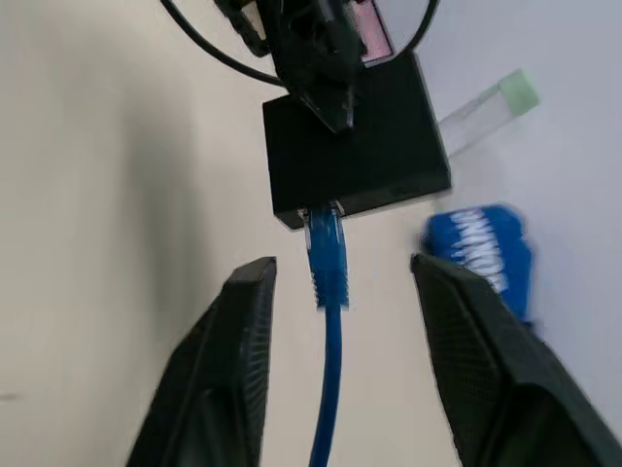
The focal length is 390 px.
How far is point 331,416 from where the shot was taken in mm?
116

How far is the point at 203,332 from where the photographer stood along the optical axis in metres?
0.068

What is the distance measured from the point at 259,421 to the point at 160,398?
0.064 feet

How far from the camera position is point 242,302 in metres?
0.073

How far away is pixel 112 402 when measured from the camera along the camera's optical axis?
0.154 m

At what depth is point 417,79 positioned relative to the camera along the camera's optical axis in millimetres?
149

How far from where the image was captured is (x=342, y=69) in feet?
0.443

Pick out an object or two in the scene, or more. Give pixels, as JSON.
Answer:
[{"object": "blue Ethernet cable", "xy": [328, 320]}]

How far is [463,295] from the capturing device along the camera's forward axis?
2.83 inches

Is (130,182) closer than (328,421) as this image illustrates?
No

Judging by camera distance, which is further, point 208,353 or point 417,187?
point 417,187

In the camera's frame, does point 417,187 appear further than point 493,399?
Yes

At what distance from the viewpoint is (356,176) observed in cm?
14.3

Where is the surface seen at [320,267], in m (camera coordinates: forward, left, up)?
(0.143, -0.005, -0.013)

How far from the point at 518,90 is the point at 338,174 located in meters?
0.605

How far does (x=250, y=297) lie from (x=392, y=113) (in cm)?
10.3

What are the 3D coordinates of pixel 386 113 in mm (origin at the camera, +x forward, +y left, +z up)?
(148, -31, 46)

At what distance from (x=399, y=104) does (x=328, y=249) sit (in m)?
0.062
